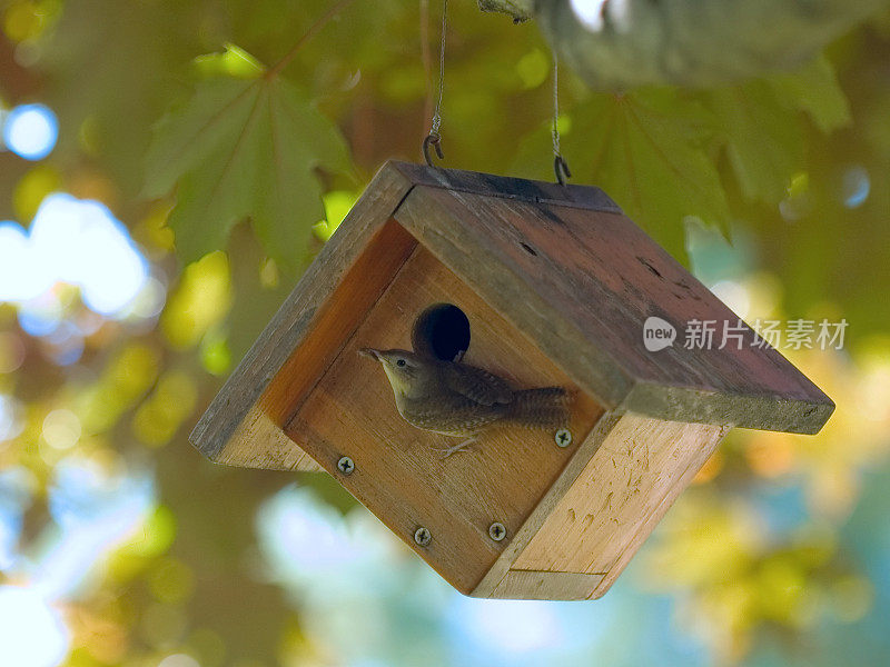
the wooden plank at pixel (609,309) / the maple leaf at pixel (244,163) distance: 0.288 m
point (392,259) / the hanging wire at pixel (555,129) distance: 0.121 m
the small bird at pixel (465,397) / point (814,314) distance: 0.505 m
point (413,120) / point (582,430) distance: 0.514 m
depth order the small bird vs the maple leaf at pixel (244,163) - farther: The maple leaf
